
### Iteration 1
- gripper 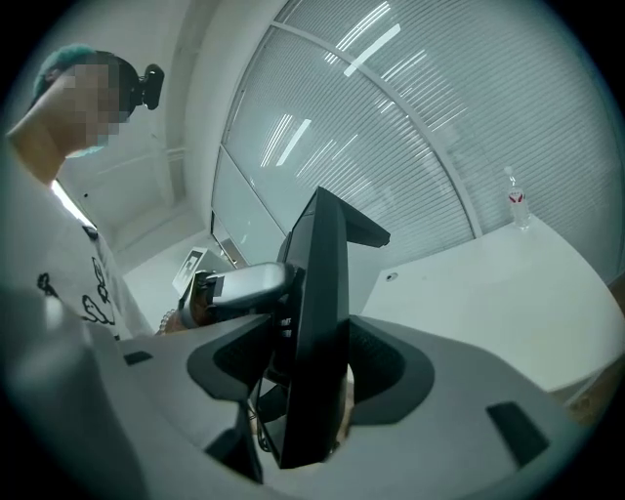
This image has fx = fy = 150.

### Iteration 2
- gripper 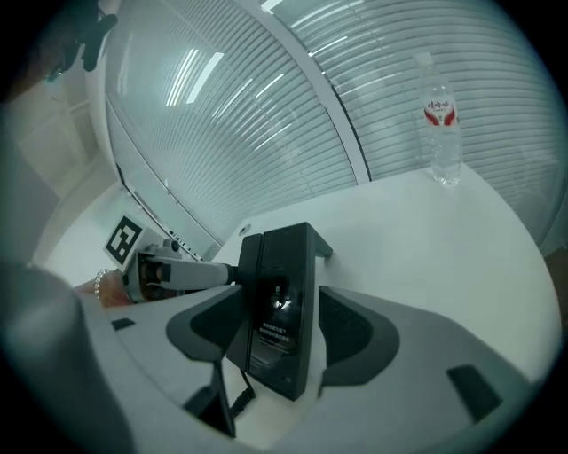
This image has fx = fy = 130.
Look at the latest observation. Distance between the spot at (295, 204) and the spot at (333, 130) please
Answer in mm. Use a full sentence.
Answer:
The direct distance between the spot at (295, 204) and the spot at (333, 130) works out to 249 mm.
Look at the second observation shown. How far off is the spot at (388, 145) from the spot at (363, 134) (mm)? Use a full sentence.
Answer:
The real-world distance between the spot at (363, 134) and the spot at (388, 145) is approximately 70 mm.
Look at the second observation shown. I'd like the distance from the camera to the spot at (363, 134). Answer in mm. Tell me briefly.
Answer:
The spot at (363, 134) sits 262 mm from the camera.
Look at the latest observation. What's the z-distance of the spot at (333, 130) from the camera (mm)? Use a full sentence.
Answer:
The photo places the spot at (333, 130) at a depth of 293 mm.
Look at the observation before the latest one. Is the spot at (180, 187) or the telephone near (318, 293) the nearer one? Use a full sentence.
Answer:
Comparing the spot at (180, 187) and the telephone near (318, 293), the smaller distance from the camera belongs to the telephone near (318, 293).
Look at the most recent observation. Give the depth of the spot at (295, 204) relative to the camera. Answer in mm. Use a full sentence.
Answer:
Looking through the camera, the spot at (295, 204) is about 447 mm away.
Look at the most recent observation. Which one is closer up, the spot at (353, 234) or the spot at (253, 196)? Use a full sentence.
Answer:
Between the spot at (353, 234) and the spot at (253, 196), the one closer to the camera is the spot at (353, 234).
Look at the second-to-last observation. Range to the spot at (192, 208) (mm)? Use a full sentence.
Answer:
Seen from the camera, the spot at (192, 208) lies at a depth of 2697 mm.
